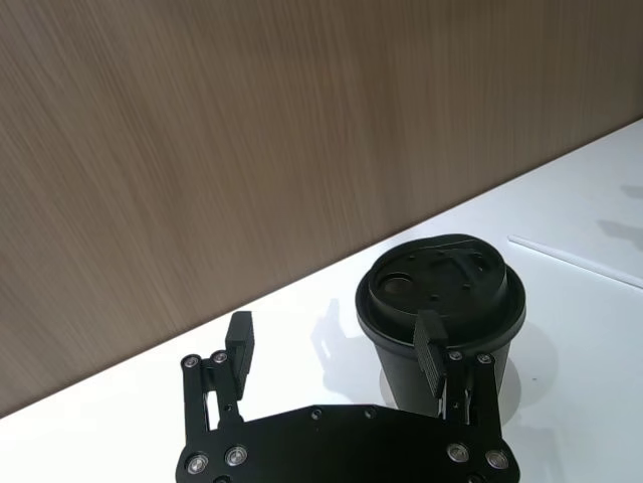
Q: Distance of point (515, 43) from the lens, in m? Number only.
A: 0.436
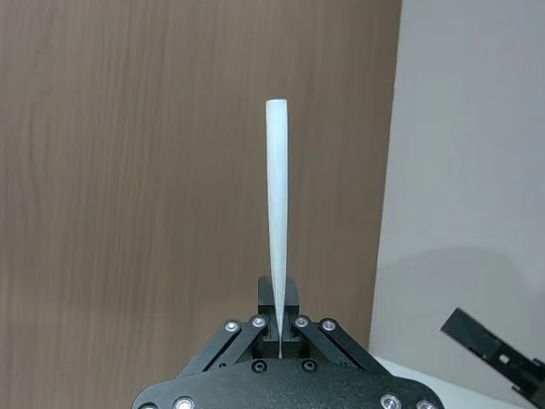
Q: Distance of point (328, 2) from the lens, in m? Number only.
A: 0.605
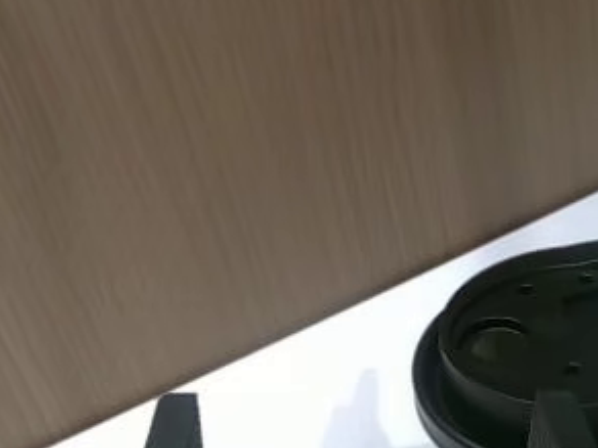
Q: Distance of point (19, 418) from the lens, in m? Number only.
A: 0.380
